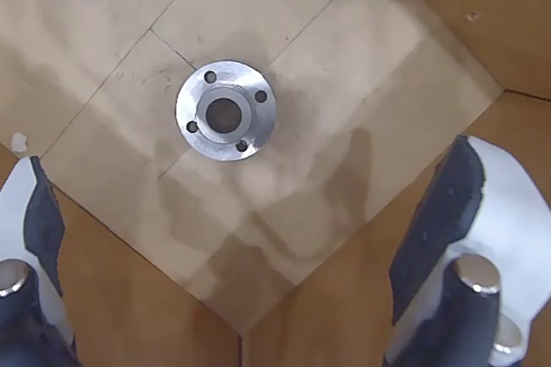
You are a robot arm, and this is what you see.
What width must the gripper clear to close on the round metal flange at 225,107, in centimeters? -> About 5.5 cm
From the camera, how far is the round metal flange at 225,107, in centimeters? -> About 21.4 cm
